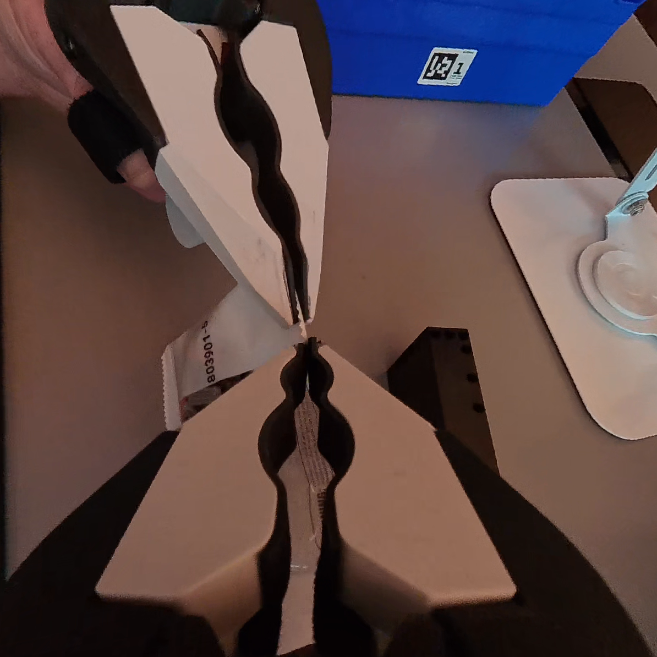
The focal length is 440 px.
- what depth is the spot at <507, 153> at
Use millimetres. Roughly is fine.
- 423 mm
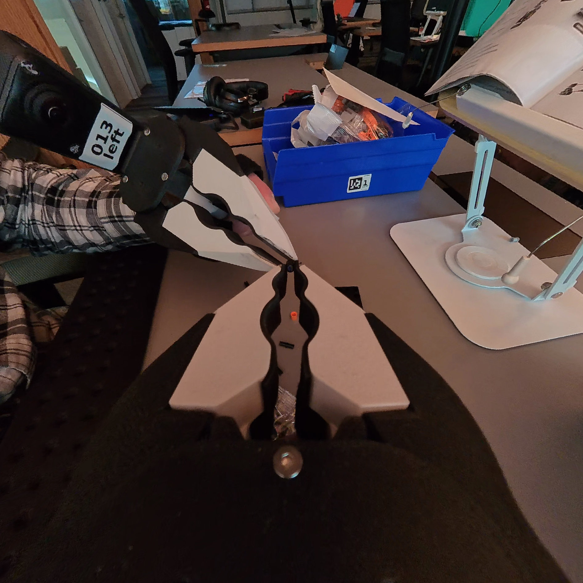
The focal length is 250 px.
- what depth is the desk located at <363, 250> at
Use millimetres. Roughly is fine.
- 371 mm
